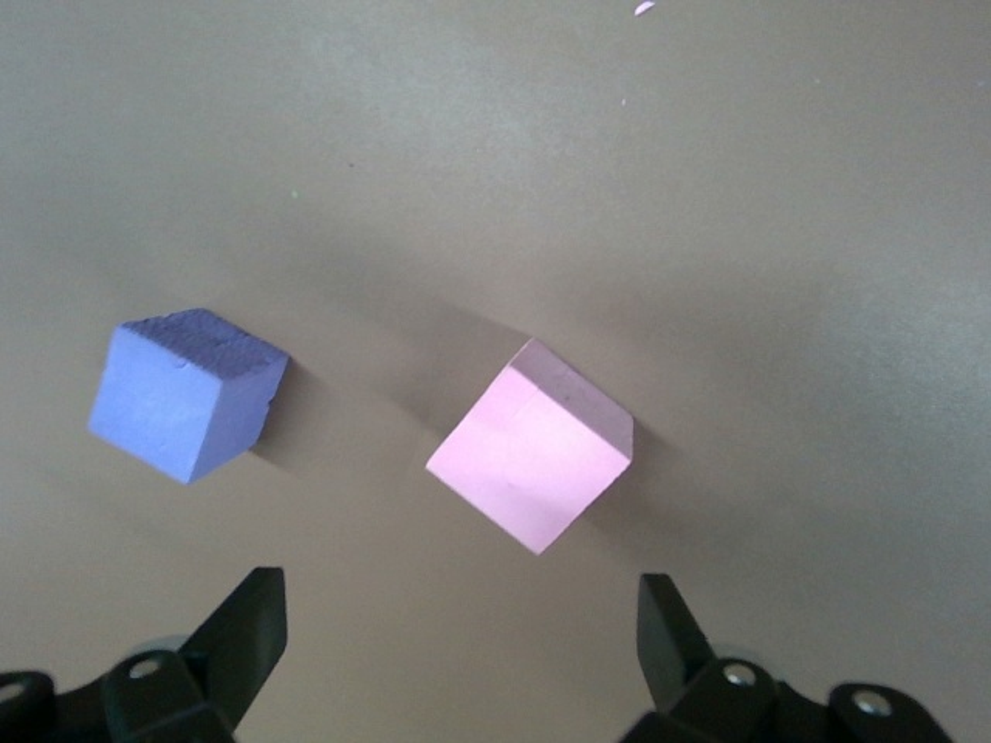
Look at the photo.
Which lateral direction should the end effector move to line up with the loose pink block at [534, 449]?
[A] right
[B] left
A
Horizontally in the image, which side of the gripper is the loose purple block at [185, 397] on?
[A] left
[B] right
A
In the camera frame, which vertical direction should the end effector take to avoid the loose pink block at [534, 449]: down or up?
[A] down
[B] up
A
